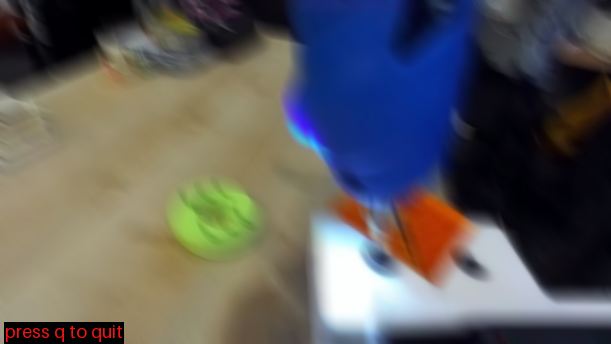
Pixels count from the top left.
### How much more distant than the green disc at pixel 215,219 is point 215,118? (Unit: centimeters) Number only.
18.3

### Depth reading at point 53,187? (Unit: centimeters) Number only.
40.6

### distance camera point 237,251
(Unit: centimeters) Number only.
35.2

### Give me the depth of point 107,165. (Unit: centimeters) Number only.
44.5

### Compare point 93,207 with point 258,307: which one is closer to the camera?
point 258,307

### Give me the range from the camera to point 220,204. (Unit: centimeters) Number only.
38.6

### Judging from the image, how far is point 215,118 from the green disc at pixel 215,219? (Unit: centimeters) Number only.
23.5

